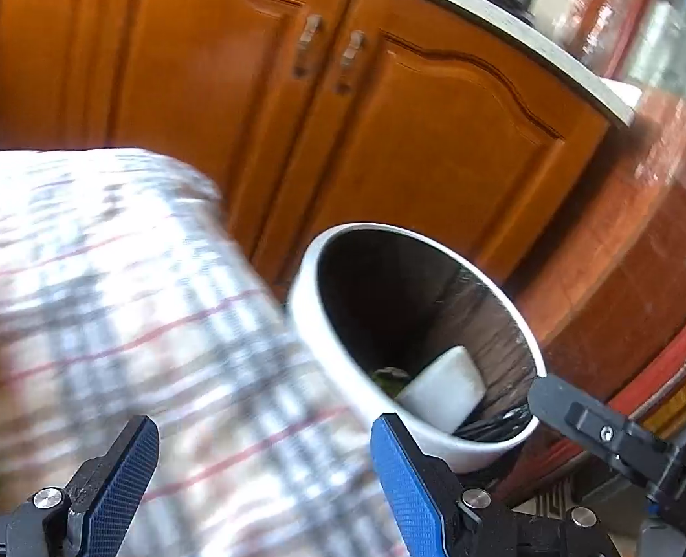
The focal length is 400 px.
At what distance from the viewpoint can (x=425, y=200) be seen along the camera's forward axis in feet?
2.21

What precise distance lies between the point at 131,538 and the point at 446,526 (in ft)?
0.40

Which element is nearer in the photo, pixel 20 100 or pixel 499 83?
pixel 499 83

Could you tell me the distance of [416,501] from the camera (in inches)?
3.12

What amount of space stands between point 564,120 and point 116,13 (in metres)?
0.81

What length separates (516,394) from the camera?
29.2 centimetres

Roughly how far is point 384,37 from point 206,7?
30.0cm

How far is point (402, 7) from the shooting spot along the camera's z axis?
0.50 metres

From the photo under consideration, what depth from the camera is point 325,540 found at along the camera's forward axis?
0.459 feet

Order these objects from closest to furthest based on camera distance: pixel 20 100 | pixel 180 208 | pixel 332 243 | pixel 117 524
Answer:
pixel 117 524 < pixel 180 208 < pixel 332 243 < pixel 20 100

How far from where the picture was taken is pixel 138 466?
3.38 inches

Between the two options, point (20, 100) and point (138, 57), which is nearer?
point (138, 57)

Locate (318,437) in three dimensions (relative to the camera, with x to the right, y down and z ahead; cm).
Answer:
(-1.0, 7.3, 17.5)

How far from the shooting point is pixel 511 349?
318mm

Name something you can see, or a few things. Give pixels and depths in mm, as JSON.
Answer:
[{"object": "white block", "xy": [444, 387], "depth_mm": 304}, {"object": "round metal bin", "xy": [325, 338], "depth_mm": 211}, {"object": "checked-cloth table", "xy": [164, 359], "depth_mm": 177}]

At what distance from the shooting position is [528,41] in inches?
18.34

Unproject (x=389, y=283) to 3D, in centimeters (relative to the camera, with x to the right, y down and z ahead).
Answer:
(4.3, 0.4, 36.1)

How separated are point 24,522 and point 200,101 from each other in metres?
0.72
